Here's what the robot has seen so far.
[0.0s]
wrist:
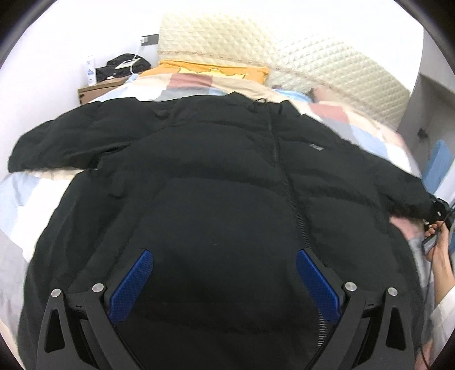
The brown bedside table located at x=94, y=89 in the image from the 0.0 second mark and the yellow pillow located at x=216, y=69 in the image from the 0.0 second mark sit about 76.5 cm from each other.
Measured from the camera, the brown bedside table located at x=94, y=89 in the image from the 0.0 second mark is 68.6 cm away.
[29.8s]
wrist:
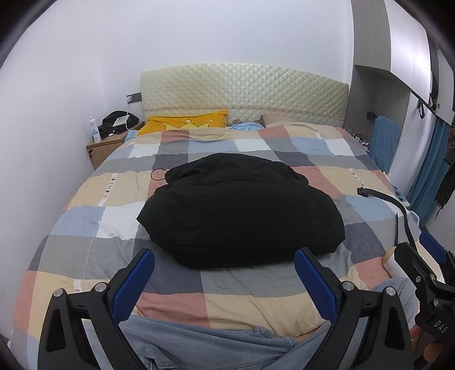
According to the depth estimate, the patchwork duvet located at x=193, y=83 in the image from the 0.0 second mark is 58.6 cm from the camera.
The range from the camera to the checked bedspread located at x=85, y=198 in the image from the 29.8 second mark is 60.1 cm.
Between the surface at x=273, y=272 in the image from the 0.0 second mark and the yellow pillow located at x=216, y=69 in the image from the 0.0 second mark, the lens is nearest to the surface at x=273, y=272 in the image from the 0.0 second mark.
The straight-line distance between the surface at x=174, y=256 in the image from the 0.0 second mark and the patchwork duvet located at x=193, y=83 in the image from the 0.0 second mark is 68.7 cm.
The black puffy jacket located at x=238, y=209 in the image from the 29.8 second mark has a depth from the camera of 36.7 cm.
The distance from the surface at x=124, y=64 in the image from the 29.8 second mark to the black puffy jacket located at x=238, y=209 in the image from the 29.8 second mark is 163.0 cm.
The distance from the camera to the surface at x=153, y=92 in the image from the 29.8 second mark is 114.0 cm.
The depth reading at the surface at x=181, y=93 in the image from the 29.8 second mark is 115.8 cm.
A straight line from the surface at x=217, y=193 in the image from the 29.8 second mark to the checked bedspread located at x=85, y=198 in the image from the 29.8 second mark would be 65.0 cm long.
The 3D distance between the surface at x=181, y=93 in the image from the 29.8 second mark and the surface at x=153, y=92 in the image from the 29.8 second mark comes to 23.9 cm.
